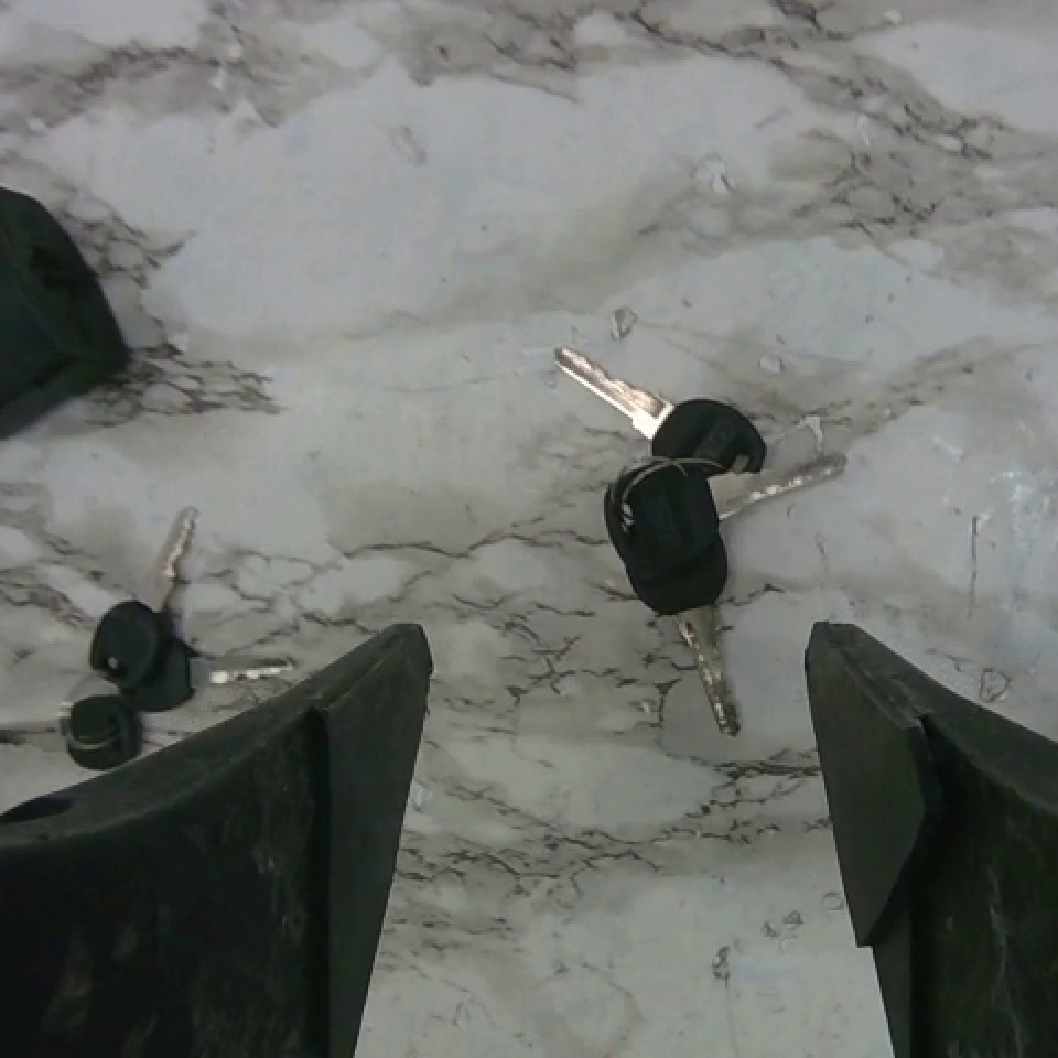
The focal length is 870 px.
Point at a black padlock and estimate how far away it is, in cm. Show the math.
Position in the image: (31, 329)
Edge pixels: (37, 201), (37, 417)
Span in pixels = 417 - 201 = 216 px
Real span ≈ 6.1 cm
Depth = focal length · real span / span in pixels = 870 · 6.1 / 216 = 24.6 cm
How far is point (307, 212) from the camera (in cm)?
24.6
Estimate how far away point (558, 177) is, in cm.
23.6
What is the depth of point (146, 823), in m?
0.070
